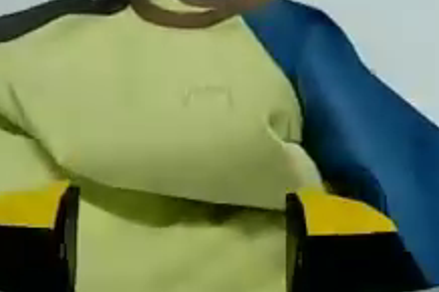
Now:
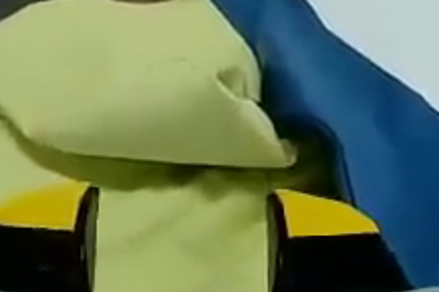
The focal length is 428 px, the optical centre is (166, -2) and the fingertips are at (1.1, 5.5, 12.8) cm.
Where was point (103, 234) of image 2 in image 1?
[133, 267]
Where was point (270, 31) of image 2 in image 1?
[310, 65]
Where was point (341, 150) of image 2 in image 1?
[380, 193]
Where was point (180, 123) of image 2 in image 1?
[215, 157]
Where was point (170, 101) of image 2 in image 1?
[206, 134]
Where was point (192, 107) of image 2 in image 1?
[228, 141]
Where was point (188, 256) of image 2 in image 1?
out of view
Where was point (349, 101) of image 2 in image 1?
[385, 142]
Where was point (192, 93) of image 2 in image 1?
[229, 127]
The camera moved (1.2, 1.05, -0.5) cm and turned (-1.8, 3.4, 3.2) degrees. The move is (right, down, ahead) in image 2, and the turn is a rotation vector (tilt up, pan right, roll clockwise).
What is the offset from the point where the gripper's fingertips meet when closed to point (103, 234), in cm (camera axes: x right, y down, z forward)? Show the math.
In image 1: (133, 267)
Lens distortion: too large to triangulate
Depth ~ 19.0 cm
Right of the camera ~ -3.2 cm
Down from the camera ~ 11.9 cm
Offset = (right, down, depth) - fingertips = (-3.2, 11.9, 19.0) - (1.1, 5.5, 12.8) = (-4.3, 6.4, 6.2) cm
Between the fingers? no
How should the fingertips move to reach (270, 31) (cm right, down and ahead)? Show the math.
In image 1: (310, 65)
Lens distortion: too large to triangulate
Depth ~ 29.3 cm
Right of the camera ~ 7.3 cm
Down from the camera ~ 2.3 cm
Offset = (right, down, depth) - fingertips = (7.3, 2.3, 29.3) - (1.1, 5.5, 12.8) = (6.2, -3.2, 16.5) cm
Between the fingers? no
